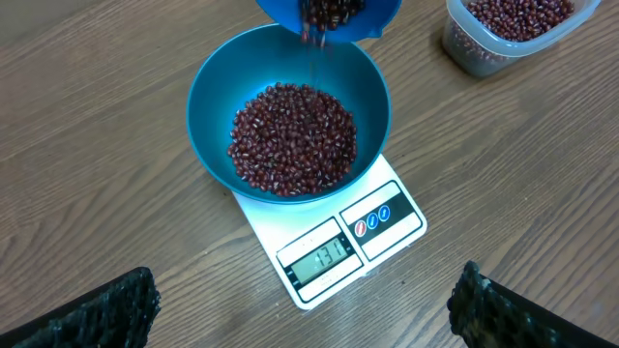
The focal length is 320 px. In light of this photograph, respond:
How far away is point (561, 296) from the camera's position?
0.310 metres

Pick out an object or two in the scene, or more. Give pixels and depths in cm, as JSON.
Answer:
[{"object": "scoop", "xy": [329, 14], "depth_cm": 20.8}, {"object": "bowl", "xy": [218, 97], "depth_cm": 29.6}]

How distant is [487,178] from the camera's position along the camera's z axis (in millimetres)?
349

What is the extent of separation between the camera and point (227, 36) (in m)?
0.410

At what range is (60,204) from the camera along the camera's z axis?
0.336m

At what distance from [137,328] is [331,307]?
24.4cm

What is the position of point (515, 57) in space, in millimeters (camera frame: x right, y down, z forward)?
(221, -127, 337)

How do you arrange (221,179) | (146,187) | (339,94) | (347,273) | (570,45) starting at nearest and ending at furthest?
(221,179)
(347,273)
(339,94)
(146,187)
(570,45)

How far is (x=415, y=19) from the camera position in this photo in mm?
421

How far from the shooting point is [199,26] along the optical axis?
41.6cm

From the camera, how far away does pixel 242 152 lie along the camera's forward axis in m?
0.306

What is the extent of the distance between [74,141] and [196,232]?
0.186 m

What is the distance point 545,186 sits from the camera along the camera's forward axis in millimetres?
347

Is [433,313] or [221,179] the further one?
[433,313]

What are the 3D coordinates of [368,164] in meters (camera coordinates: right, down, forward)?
(0.045, -0.008, 0.243)

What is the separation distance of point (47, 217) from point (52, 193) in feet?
0.088

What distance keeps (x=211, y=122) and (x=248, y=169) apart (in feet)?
0.182

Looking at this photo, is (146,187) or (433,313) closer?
(433,313)
